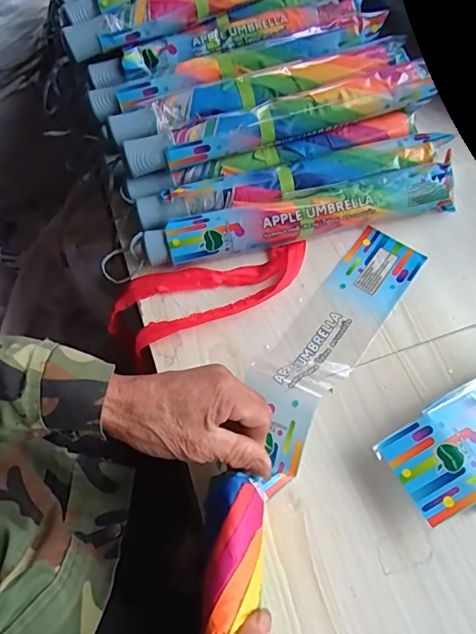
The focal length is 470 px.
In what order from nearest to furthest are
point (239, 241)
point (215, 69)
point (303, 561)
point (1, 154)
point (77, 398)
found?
point (77, 398) → point (303, 561) → point (239, 241) → point (215, 69) → point (1, 154)

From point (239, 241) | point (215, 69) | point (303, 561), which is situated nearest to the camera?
point (303, 561)

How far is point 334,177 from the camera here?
515 mm

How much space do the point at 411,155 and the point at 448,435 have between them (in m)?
0.31

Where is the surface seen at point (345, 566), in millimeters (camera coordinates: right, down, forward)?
(89, 208, 387)

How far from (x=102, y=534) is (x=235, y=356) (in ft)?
0.71

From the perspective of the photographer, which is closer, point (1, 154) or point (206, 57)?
point (206, 57)

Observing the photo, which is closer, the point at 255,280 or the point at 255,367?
the point at 255,367

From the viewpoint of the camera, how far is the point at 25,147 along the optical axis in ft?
2.60

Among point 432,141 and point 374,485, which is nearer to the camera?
point 374,485

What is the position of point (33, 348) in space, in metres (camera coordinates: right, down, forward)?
(-0.155, 0.024, 0.352)

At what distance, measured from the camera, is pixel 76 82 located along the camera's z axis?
575 millimetres

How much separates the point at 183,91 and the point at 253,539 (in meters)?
0.47

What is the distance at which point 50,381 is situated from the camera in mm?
335

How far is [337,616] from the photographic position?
373 millimetres

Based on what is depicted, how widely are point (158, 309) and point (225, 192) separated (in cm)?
14.6

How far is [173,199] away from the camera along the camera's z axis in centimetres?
50.1

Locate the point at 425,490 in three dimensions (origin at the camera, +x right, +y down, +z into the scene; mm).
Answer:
(153, 142, 380)

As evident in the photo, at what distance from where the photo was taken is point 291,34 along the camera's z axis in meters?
0.56

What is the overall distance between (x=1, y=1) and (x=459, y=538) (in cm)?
87.2

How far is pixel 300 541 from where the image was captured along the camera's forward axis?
1.302 feet

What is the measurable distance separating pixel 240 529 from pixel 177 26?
56.9 centimetres

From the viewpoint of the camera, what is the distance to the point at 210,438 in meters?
0.35
